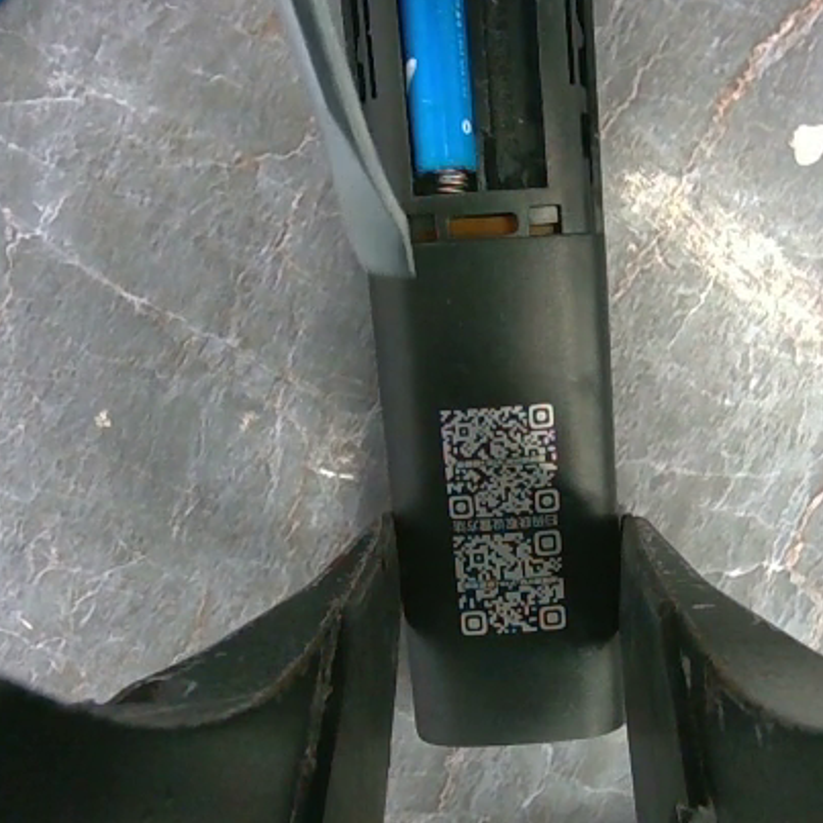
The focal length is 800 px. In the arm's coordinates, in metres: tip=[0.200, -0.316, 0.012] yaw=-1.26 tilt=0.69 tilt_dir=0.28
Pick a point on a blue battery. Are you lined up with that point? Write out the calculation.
Blue battery: pixel (433, 11)
Where the gripper would land, going straight down: (512, 541)
Gap right in the image ≈ -0.011 m
Gap up in the image ≈ 0.089 m
Image right, in the arm's axes = (cos(yaw), sin(yaw)) = (cos(-1.26), sin(-1.26)) = (0.306, -0.952)
Image up, in the arm's axes = (-sin(yaw), cos(yaw)) = (0.952, 0.306)
Move = gap right × image right + gap up × image up = -0.011 × (0.306, -0.952) + 0.089 × (0.952, 0.306) = (0.081, 0.038) m
Target = tip + move = (0.200, -0.316) + (0.081, 0.038) = (0.281, -0.278) m
Distance to move = √(0.081² + 0.038²) = 0.089 m
Lined up (within 0.02 m)? 0.089 ≥ 0.02, so no
